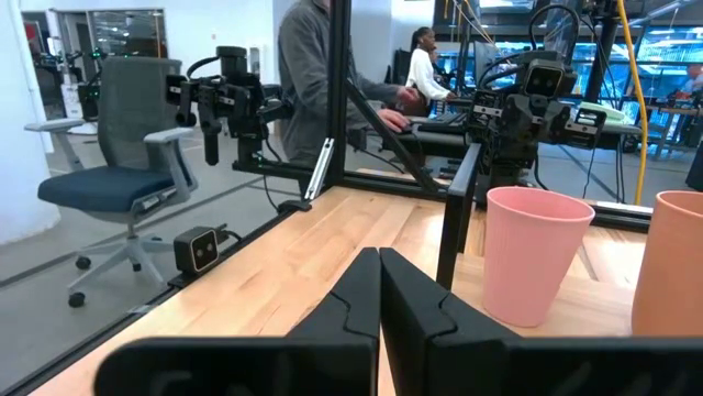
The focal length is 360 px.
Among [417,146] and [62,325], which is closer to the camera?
[417,146]

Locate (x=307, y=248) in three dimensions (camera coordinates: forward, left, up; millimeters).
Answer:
(529, 64, -69)

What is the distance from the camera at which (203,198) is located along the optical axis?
3.078 meters

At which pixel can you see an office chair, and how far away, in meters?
(133, 110), 1.816 meters

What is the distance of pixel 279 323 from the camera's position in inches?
14.23

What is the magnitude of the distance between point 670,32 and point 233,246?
218.45 inches

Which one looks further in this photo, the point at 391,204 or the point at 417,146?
the point at 417,146

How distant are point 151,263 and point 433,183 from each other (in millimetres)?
1691

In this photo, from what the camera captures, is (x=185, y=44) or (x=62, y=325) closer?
(x=62, y=325)

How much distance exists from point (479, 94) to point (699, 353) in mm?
573

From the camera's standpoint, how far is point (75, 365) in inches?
11.65

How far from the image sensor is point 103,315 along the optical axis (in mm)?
1587

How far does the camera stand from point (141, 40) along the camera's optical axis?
5245mm

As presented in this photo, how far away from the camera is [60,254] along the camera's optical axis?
2062 millimetres

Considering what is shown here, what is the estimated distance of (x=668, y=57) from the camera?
4.057m

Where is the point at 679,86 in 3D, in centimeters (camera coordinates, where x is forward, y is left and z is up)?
(404.6, -378.3, 131.9)

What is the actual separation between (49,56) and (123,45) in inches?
38.13

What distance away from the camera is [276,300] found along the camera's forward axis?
40.1cm
